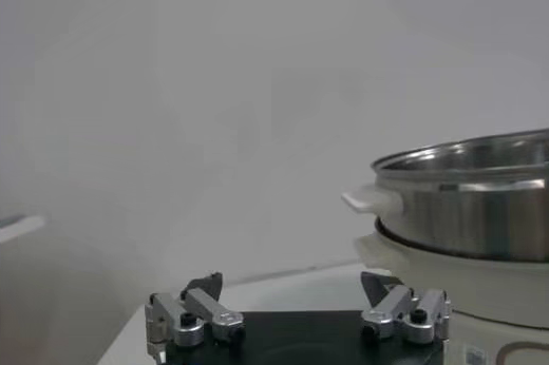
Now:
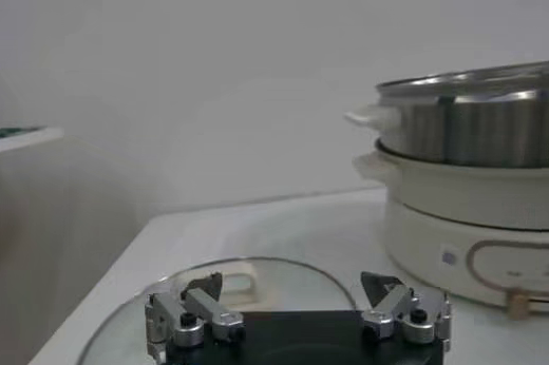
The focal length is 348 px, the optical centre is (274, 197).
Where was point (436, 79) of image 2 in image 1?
[433, 152]
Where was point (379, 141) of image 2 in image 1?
[380, 222]
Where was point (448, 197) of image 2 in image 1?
[463, 291]
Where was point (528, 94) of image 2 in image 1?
[537, 183]
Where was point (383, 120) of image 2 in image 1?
[383, 205]
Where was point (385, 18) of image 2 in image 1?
[371, 93]
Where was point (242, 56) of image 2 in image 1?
[232, 136]
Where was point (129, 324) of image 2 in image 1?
out of view
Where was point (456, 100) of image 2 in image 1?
[460, 188]
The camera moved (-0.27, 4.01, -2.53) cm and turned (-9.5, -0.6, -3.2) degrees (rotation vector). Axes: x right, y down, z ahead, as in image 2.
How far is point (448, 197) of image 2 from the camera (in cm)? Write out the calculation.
In image 1: (463, 291)
Lens distortion: small
Without the rotation = (463, 291) rotated by (9.5, 0.6, 3.2) degrees = (458, 242)
Shift in y = 242 − 197 = 45 px
Pixels from centre = 242 − 197 = 45 px
Depth = (focal length × move down − pixels from centre × move ahead) / shift = (348 × 4.01 − 45 × (-2.53)) / 45 = (1395.48 − (-113.85)) / 45 = 1509.33 / 45 = 33.5 cm
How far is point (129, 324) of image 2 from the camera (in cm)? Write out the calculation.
In image 1: out of view, so can't triangulate
Depth by eye ≈ 38.3 cm
